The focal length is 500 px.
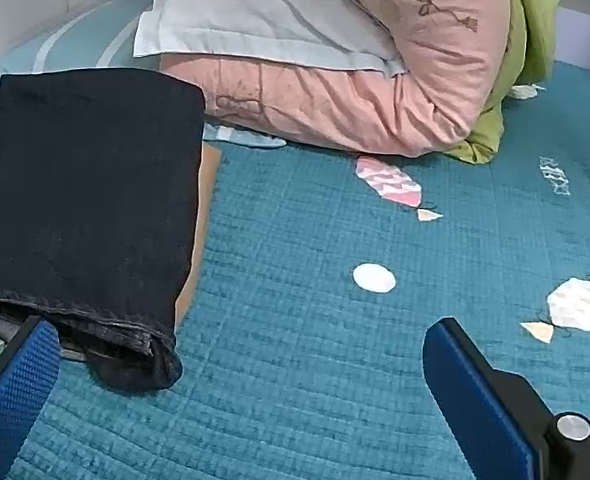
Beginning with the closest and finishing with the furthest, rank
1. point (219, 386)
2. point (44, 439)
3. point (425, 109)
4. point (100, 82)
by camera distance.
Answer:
point (44, 439), point (219, 386), point (100, 82), point (425, 109)

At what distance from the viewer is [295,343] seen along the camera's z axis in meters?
0.408

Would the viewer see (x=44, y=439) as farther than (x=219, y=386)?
No

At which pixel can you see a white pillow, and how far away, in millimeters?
[241,15], 570 millimeters

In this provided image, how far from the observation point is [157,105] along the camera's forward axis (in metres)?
0.471

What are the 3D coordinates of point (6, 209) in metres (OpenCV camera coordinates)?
(-0.234, -0.021, 0.356)

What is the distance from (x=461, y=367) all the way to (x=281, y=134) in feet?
1.802

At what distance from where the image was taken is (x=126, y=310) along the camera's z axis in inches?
12.64

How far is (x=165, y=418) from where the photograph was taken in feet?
1.116

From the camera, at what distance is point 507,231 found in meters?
0.546

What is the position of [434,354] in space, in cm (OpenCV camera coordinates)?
(3.3, 2.7, 11.1)

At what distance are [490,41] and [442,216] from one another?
0.223 metres

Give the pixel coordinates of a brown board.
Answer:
(201, 225)

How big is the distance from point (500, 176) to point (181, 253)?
45.5 centimetres

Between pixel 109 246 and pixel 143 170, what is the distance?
3.76 inches

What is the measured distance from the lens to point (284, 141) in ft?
2.080

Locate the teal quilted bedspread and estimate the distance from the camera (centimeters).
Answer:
[322, 396], 37.2 centimeters

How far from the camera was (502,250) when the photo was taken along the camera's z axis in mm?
523

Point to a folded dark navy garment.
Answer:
[63, 217]

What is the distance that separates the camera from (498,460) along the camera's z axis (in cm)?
8.0

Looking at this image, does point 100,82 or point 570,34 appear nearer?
point 100,82
